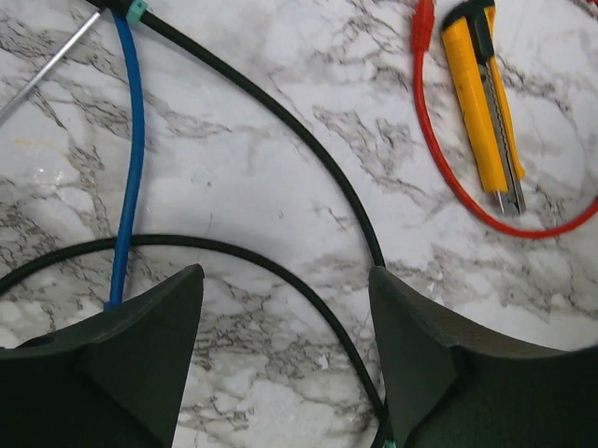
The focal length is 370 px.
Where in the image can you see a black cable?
[308, 140]

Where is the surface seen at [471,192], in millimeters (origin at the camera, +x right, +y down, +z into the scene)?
(115, -24, 248)

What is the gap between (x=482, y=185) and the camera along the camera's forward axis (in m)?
0.250

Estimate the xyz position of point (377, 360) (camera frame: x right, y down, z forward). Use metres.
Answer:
(0.048, 0.084, 0.232)

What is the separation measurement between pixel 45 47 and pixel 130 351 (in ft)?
0.575

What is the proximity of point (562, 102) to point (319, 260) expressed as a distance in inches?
8.72

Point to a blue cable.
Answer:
(135, 159)

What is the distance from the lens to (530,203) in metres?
0.263

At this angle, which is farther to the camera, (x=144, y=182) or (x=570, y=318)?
(x=570, y=318)

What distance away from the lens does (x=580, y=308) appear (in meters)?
0.278

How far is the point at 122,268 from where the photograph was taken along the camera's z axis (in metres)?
0.179

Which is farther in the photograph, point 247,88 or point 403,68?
point 403,68

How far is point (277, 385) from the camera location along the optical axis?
0.215 metres

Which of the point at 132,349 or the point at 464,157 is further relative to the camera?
the point at 464,157

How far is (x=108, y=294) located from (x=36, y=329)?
3.6 cm

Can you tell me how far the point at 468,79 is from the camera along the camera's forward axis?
0.230m

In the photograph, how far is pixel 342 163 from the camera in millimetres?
223

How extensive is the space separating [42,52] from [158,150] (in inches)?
2.79

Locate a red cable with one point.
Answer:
[439, 159]

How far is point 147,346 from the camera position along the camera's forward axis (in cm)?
9.4

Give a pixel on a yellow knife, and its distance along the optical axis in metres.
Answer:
(486, 103), 0.232 metres
